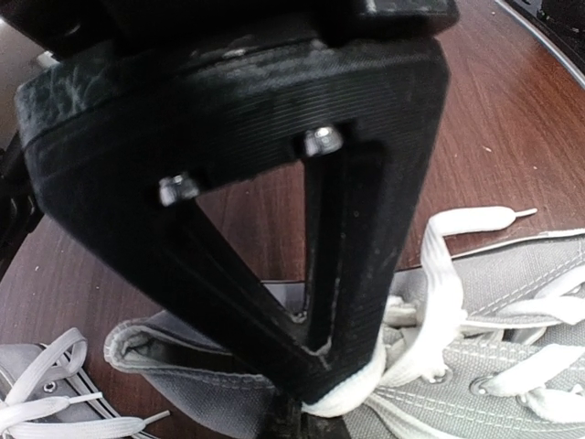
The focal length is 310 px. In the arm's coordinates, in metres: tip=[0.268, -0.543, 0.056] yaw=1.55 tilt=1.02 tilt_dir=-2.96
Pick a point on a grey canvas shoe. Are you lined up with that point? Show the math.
Grey canvas shoe: pixel (484, 326)
Going straight down, the gripper lands at: (330, 391)
Gap right in the image ~ 0.063 m
Gap up in the image ~ 0.014 m
Image right, in the arm's axes = (cos(yaw), sin(yaw)) = (cos(1.55), sin(1.55)) = (0.021, 1.000)
Image up, in the arm's axes = (-sin(yaw), cos(yaw)) = (-1.000, 0.021)
Move = gap right * image right + gap up * image up = 0.063 * (0.021, 1.000) + 0.014 * (-1.000, 0.021) = (-0.013, 0.063) m
Target = tip + move = (0.268, -0.543) + (-0.013, 0.063) = (0.255, -0.480) m
Distance to move = sqrt((-0.013)**2 + 0.063**2) = 0.064 m
Lined up (within 0.02 m)? 0.064 >= 0.02, so no
